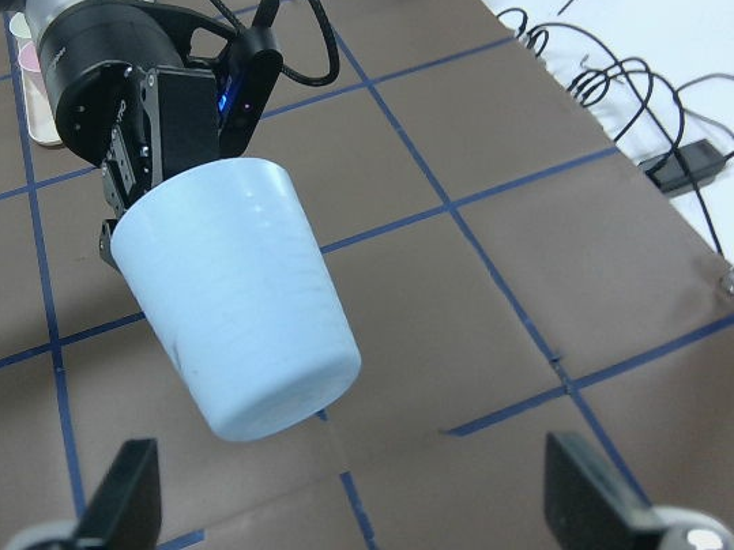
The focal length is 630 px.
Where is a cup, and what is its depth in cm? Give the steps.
Pixel: (218, 256)
Edge pixels: (179, 174), (302, 420)
Size in the image = sqrt((302 - 179)^2 + (420 - 174)^2) = 275 px
True size: about 9.8 cm
Depth = focal length * true size / size in the image = 630 * 9.8 / 275 = 22.5 cm
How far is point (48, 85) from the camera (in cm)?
32.1
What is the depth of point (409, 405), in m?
0.619
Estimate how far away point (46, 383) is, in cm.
65.5
